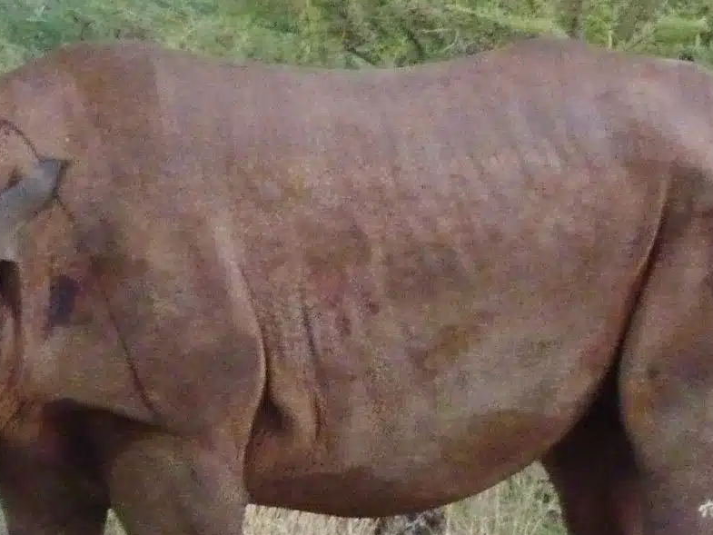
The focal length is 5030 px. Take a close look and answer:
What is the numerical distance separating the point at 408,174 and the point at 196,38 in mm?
7191

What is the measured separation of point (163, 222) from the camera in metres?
11.2

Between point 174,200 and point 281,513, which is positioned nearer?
point 174,200

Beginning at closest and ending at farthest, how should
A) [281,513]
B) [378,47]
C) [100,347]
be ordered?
1. [100,347]
2. [281,513]
3. [378,47]

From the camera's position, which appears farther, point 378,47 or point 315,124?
point 378,47

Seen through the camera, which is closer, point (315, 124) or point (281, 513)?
point (315, 124)

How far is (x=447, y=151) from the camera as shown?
12015 millimetres

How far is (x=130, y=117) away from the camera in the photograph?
11.4 meters

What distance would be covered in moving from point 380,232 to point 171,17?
27.0 feet

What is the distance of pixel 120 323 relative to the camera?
36.2 feet

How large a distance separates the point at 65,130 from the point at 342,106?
2.78ft

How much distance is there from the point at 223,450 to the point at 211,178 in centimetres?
63

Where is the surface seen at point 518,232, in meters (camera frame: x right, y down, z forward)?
(0.38, -0.08, 11.96)

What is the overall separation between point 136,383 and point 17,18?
10937 mm

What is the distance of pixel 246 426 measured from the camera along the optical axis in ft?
37.3

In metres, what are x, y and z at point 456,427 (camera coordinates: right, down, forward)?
(0.24, 0.38, 11.94)

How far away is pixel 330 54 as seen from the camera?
18167 millimetres

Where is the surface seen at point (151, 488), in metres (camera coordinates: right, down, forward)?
(-0.46, 0.49, 11.18)

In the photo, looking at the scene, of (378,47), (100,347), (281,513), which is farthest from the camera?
(378,47)

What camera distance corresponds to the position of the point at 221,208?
11.4 m

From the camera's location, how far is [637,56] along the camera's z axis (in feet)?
41.4

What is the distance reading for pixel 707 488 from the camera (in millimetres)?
12249

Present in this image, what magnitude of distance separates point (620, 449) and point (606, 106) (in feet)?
3.73
